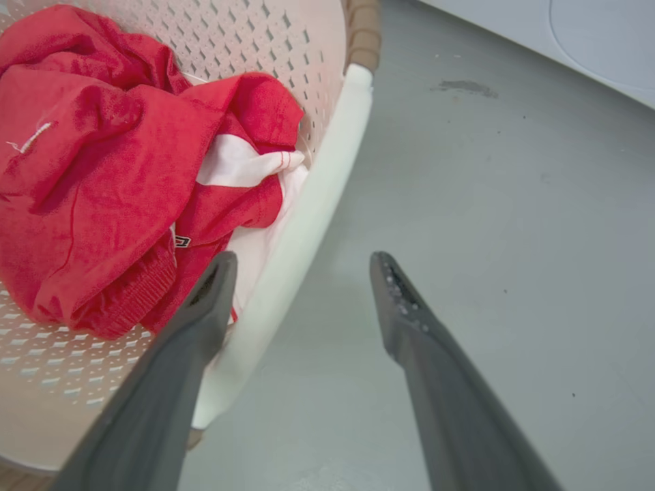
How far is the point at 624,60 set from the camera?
0.215 meters

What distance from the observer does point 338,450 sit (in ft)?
0.845

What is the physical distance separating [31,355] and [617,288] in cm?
41.6

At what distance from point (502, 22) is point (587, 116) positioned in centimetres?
12.2

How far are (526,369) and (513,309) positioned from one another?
0.046m

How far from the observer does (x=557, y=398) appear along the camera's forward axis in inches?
10.64

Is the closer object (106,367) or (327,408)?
(106,367)

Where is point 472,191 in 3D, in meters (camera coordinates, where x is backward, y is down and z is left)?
(-0.288, -0.045, -0.118)

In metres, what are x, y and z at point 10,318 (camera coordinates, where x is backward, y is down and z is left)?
(-0.200, 0.049, 0.208)

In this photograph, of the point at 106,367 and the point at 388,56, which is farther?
the point at 388,56

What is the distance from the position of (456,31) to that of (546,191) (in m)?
0.153

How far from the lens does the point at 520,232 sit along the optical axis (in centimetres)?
28.5

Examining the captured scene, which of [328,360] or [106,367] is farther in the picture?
[328,360]

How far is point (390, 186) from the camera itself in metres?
0.289

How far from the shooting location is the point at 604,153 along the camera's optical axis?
0.290 m

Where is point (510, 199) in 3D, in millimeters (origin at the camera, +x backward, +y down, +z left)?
(-287, -38, -148)

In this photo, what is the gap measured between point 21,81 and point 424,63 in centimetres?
30.5

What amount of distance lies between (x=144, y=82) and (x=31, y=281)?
169 mm

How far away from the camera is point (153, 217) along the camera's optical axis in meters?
0.220

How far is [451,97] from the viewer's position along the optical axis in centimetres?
29.4

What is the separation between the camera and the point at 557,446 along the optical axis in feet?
0.871
